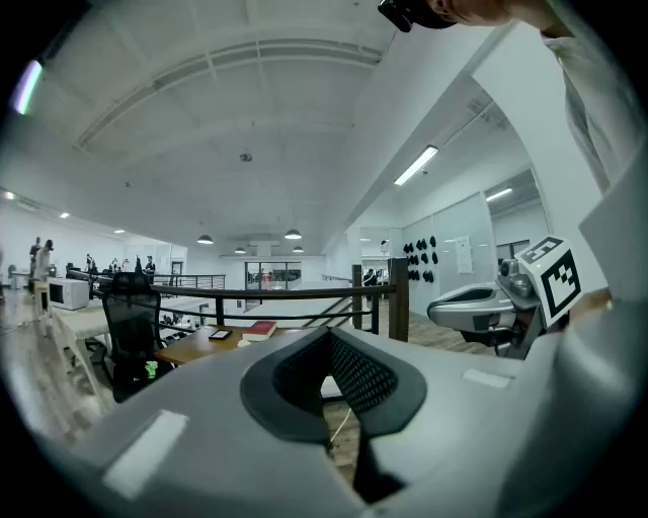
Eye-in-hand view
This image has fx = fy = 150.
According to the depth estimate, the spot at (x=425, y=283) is three hundred nine centimetres from the camera.
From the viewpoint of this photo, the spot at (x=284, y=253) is five hundred eighty-two centimetres away.
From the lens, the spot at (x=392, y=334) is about one hundred thirty-two centimetres away.
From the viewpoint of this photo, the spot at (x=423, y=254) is three hundred seventeen centimetres away.
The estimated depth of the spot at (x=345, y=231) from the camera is three hundred eighty centimetres.
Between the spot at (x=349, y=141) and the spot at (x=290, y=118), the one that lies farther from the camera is the spot at (x=349, y=141).
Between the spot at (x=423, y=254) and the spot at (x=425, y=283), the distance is sixty-eight centimetres.
